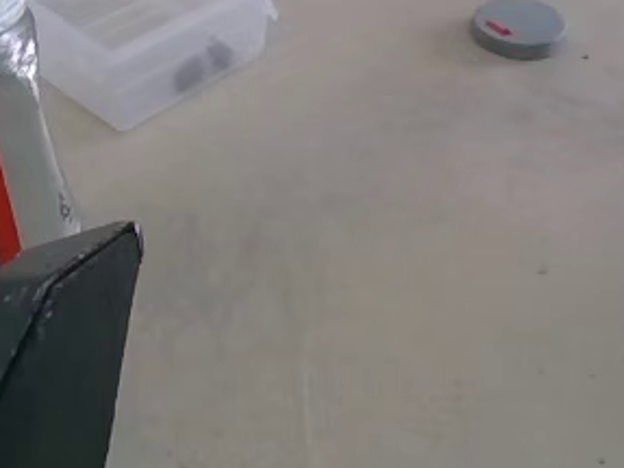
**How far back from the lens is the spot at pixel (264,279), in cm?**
Its depth is about 31.7 cm.

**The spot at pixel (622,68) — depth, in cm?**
Looks like 42.0 cm.

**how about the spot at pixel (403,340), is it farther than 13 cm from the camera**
Yes

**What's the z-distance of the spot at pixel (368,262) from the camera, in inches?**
Looks like 12.8 in.

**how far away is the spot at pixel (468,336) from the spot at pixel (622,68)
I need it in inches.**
~7.7 in

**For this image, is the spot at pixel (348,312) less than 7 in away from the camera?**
No

